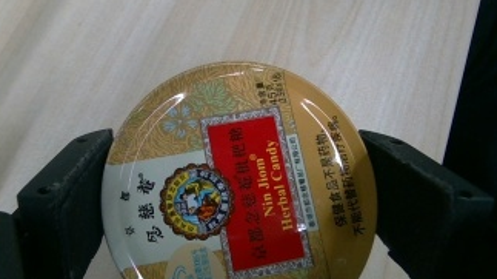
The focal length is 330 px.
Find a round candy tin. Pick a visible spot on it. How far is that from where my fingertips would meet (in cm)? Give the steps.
Where the fingertips would meet: at (235, 148), depth ≈ 11.2 cm
Round candy tin: at (239, 196), depth ≈ 7.9 cm
Ahead = object depth - fingertip depth = 7.9 - 11.2 = -3.3 cm
Right of the fingertips ≈ -0.2 cm
Down from the fingertips ≈ 0.9 cm
Distance = sqrt(ahead^2 + right^2 + down^2) = sqrt((-3.3)^2 + (-0.2)^2 + 0.9^2) = 3.4 cm
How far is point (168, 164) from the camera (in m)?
0.079
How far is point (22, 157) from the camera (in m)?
0.133
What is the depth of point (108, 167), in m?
0.080
